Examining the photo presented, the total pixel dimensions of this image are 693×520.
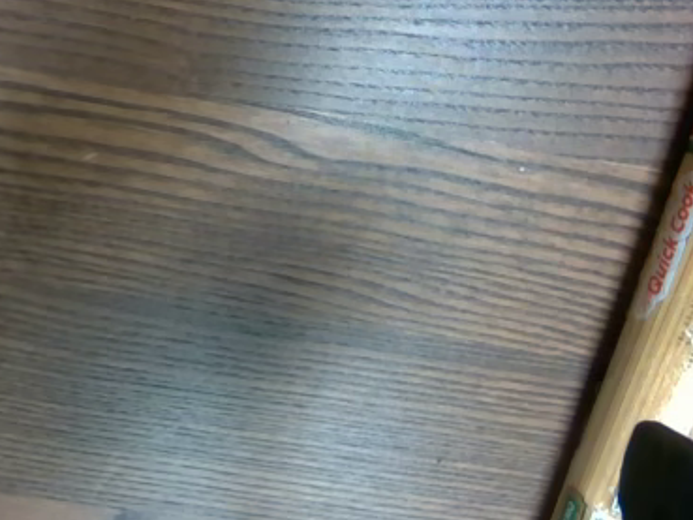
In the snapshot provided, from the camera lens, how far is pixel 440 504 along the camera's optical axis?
0.827 ft

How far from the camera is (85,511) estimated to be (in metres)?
0.235

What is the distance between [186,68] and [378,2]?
0.213 ft

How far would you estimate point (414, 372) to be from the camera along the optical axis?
23.3 cm

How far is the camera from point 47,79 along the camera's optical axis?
0.187 metres

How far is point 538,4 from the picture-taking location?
0.655 feet

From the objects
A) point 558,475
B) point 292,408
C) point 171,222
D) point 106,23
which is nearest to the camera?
point 106,23

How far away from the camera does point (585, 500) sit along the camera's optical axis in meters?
0.236

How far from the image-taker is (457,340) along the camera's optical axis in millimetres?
232

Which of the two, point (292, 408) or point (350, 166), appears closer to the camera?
point (350, 166)

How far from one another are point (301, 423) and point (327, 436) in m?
0.012

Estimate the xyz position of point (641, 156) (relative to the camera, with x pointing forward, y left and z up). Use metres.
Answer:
(0.219, -0.101, 0.036)

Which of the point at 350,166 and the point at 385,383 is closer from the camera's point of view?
the point at 350,166

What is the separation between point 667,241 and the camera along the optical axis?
0.705ft

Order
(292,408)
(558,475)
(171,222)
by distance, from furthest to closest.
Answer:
(558,475) → (292,408) → (171,222)

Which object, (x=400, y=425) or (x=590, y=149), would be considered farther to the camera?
(x=400, y=425)

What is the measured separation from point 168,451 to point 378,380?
0.085 metres

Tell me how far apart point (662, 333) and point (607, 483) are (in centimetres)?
13.9

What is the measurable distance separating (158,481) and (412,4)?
0.197 meters

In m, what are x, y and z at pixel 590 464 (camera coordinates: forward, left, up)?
(0.236, -0.089, -0.075)

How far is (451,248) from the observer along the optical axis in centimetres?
22.1

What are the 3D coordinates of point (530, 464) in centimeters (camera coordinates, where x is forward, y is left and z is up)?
(25.1, -7.2, -8.1)

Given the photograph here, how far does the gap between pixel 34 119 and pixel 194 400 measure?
0.115m
